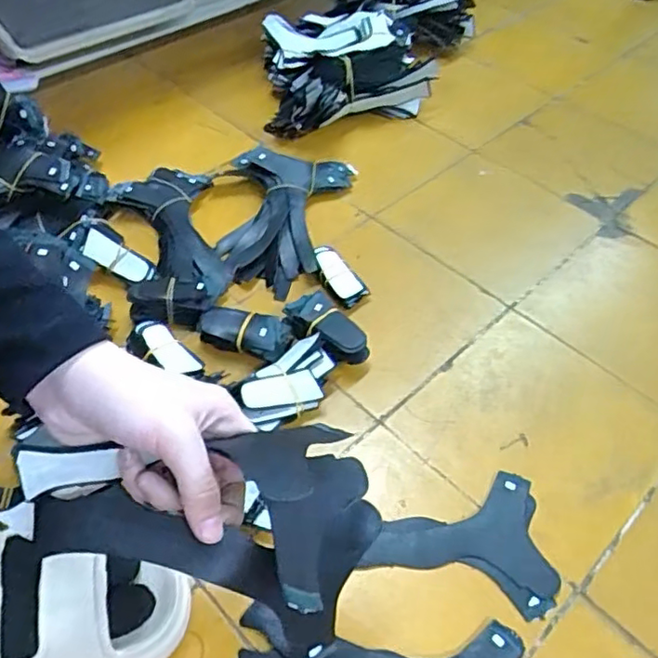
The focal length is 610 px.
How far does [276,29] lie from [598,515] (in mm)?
710

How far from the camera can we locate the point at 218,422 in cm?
33.7

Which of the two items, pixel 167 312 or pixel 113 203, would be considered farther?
pixel 113 203

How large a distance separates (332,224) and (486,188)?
199 mm

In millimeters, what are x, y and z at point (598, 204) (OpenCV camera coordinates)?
(315, -145, 714)

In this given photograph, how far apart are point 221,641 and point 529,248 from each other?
0.49 m

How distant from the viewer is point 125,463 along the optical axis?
1.063 feet

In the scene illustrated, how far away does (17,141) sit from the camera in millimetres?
671

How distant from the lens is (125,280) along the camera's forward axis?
63.4cm

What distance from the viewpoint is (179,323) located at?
59.5 cm

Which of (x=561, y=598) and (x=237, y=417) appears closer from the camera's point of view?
(x=237, y=417)

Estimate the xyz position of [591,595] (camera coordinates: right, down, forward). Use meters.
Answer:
(0.195, 0.198, 0.454)

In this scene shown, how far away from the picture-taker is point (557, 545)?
1.558 feet

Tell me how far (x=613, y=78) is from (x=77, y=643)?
2.979 ft

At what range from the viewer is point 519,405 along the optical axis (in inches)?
21.84

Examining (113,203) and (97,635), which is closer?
(97,635)

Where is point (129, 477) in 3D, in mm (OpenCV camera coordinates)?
(-106, 78, 323)

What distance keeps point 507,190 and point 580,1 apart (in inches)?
19.69

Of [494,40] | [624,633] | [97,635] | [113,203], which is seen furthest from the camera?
[494,40]

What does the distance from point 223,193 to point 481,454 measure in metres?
0.43

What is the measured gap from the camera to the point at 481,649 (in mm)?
427

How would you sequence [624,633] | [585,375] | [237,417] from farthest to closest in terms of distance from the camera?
[585,375]
[624,633]
[237,417]

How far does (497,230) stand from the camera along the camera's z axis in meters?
0.70
